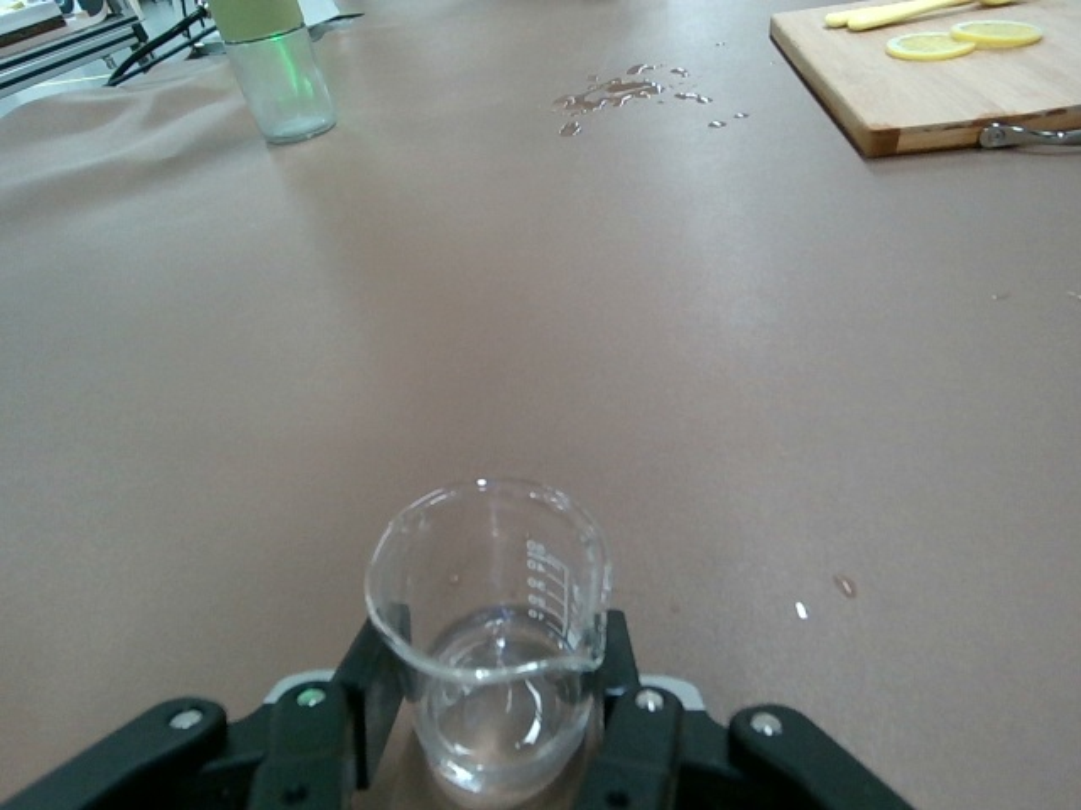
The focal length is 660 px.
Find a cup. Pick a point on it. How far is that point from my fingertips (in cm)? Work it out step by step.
Where the fingertips would meet: pixel (501, 645), depth: about 16.4 cm
Cup: pixel (490, 577), depth: about 17.3 cm
Ahead = object depth - fingertip depth = 17.3 - 16.4 = 0.9 cm
Right of the fingertips: about -0.3 cm
Down from the fingertips: about -1.5 cm
Straight-line distance = sqrt(ahead^2 + right^2 + down^2) = sqrt(0.9^2 + (-0.3)^2 + (-1.5)^2) = 1.8 cm
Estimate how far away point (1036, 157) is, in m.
0.355
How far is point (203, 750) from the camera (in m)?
0.103
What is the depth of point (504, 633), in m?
0.168
